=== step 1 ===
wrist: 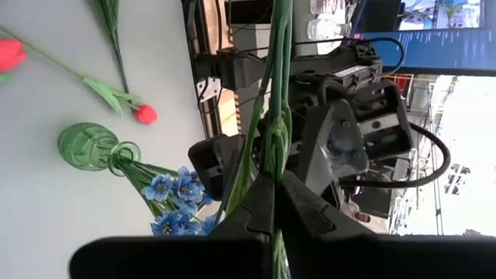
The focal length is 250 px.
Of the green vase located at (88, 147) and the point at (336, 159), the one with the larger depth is the green vase located at (88, 147).
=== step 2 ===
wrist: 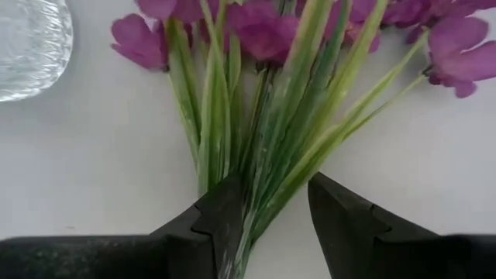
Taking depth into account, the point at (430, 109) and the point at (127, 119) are 0.153 m apart.
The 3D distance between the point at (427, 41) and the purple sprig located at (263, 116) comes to 0.088 m.
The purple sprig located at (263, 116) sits 0.113 m from the camera.
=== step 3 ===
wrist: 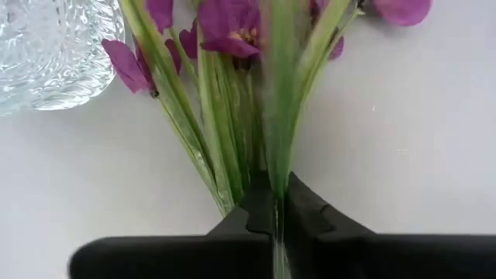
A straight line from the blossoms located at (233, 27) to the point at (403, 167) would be 0.092 m long.
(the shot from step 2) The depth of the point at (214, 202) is 0.074 m.
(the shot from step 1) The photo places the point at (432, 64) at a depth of 0.683 m.
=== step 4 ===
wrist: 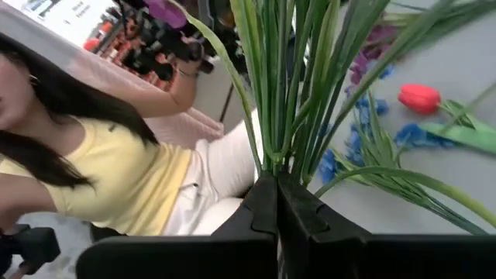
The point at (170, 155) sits 0.735 m from the camera.
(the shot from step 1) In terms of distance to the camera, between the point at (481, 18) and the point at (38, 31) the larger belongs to the point at (481, 18).
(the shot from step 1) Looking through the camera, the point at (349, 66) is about 0.498 m away.
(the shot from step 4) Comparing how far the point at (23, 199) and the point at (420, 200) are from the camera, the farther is the point at (23, 199).
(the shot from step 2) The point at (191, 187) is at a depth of 0.126 m.
